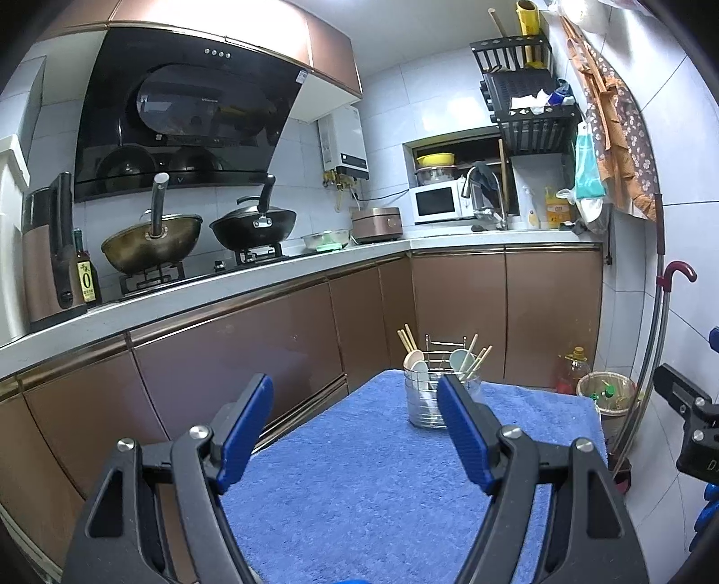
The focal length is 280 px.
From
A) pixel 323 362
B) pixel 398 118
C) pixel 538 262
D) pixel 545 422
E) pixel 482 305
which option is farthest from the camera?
pixel 398 118

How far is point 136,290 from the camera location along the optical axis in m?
0.59

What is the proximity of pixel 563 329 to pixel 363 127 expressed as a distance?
183.9 cm

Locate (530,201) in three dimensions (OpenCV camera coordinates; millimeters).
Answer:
(1005, -583, 1281)

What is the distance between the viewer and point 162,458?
0.209ft

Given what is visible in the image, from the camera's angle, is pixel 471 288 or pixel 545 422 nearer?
pixel 545 422

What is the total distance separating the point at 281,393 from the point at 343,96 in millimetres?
1431

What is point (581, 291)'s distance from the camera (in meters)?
0.85

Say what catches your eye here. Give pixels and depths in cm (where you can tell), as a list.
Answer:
- clear utensil holder (425, 404)
- white counter (270, 279): 61.6 cm
- oil bottle (573, 364): 81.1 cm
- waste bin (607, 395)
- light green spoon (459, 360): 47.3 cm
- blue towel (369, 485): 36.7 cm

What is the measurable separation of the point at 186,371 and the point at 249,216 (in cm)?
51.9

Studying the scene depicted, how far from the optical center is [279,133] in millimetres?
1026

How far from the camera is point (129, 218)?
2.396 feet

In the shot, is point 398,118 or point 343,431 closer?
point 343,431

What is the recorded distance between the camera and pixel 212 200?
1016 mm

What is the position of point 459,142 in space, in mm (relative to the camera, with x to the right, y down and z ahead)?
(713, -1105, 1575)

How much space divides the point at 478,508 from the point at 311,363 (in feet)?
1.85

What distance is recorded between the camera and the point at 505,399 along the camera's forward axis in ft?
1.68

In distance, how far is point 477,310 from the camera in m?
1.15
